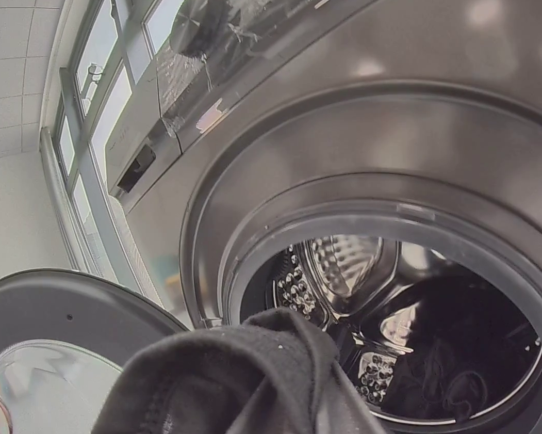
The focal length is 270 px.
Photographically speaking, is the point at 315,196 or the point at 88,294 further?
the point at 88,294

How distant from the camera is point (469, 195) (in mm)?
119

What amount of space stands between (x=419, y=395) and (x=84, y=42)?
10.544 ft

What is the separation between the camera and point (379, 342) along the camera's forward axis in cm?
51.7

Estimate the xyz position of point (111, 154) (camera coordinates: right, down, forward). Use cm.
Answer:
(-23.4, -9.0, 35.6)

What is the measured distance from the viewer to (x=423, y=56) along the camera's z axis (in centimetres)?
10.6

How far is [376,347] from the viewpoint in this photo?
1.683ft

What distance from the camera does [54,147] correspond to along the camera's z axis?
3.182 m

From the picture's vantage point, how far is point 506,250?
109 mm

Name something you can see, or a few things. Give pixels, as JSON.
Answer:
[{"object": "cloth", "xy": [207, 405]}]

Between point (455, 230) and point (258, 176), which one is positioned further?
point (258, 176)

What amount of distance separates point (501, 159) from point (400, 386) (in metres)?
0.397

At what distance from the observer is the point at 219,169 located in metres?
0.223

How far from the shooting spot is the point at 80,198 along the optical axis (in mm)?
2988

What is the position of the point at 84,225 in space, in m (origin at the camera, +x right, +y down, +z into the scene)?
(-2.398, 0.113, 3.085)

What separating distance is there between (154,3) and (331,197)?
70.84 inches

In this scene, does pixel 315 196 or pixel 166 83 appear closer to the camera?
pixel 315 196

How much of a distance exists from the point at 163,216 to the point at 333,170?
0.708ft
